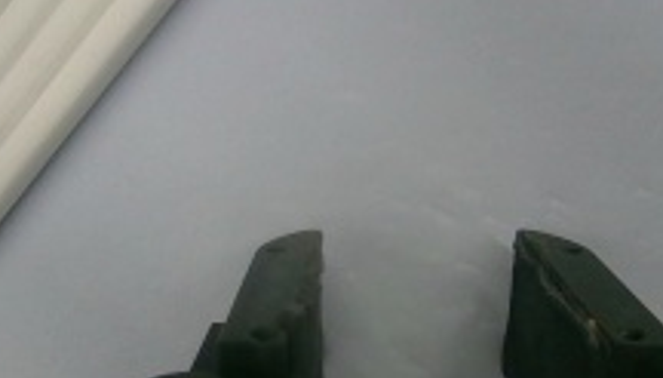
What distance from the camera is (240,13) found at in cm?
11.7

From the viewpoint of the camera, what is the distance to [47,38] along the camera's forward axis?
11.4cm

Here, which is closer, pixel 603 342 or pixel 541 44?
pixel 603 342

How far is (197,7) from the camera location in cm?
11.8

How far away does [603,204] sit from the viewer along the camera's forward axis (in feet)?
0.361

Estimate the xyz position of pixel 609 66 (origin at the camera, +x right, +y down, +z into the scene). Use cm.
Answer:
(4.8, -2.1, 11.4)

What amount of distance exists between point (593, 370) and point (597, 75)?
0.208ft

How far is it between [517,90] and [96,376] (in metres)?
0.085

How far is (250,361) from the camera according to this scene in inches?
2.64

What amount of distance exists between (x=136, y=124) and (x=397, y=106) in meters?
0.044

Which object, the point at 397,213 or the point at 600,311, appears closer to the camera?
the point at 600,311

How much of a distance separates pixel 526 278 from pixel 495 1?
55mm

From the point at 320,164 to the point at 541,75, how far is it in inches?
1.60

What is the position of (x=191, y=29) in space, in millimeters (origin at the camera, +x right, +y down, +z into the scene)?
(-24, -27, 117)

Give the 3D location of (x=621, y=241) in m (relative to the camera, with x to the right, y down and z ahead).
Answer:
(0.048, 0.009, 0.109)

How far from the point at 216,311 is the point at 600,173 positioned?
0.223 feet

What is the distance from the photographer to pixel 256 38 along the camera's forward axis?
11.7 centimetres

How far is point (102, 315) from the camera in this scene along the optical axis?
0.110 m

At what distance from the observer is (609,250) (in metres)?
0.109

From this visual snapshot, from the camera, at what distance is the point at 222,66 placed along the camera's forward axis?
0.116 meters
